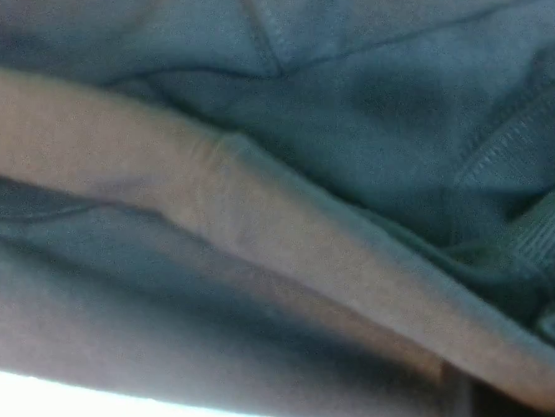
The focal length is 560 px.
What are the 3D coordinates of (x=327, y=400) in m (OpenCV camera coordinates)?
(0.011, 0.043, 0.126)

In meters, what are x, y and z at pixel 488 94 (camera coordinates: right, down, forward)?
(0.053, -0.028, 0.141)

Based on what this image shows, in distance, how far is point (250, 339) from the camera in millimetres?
131

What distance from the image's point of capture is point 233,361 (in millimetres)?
131

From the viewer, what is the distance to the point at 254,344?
0.428 feet

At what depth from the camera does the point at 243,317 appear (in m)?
0.13

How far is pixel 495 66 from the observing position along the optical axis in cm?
14.2

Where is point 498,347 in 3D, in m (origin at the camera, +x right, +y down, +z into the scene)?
(0.037, 0.023, 0.094)

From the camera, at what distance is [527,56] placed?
14.1cm

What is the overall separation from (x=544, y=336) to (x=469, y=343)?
0.01 m

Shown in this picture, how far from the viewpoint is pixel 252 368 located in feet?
0.43

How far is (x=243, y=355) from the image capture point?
0.13 meters

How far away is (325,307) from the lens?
0.13 meters
